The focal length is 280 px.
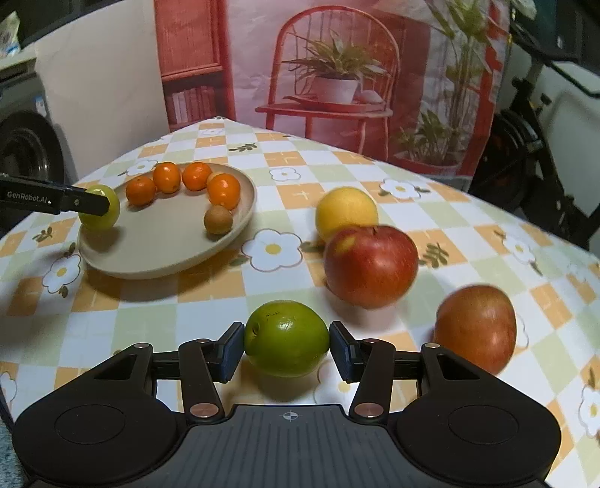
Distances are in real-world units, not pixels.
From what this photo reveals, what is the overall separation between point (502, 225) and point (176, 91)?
0.844 metres

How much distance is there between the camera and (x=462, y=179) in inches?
40.84

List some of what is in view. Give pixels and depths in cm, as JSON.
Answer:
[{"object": "red apple", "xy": [371, 265], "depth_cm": 16.7}, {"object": "lemon", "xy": [345, 213], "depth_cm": 21.6}, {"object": "checked flower tablecloth", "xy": [157, 319], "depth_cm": 19.6}]

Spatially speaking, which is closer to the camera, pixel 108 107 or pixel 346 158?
pixel 346 158

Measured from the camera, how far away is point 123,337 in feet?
0.597

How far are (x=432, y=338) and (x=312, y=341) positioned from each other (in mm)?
115

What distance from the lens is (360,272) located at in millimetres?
171

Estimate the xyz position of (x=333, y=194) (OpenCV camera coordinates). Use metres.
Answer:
(0.039, -0.057, 0.230)

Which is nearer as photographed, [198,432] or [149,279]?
[198,432]

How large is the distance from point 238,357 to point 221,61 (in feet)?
2.650

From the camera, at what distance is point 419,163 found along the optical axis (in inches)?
37.98

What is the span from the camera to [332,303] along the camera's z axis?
21.0 centimetres

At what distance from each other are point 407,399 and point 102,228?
0.976 feet

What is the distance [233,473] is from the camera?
0.039 m

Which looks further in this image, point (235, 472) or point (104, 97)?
point (104, 97)

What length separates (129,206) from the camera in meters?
0.299

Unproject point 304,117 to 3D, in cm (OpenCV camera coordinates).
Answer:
(5.4, -45.6, 80.1)

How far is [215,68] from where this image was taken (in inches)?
24.99
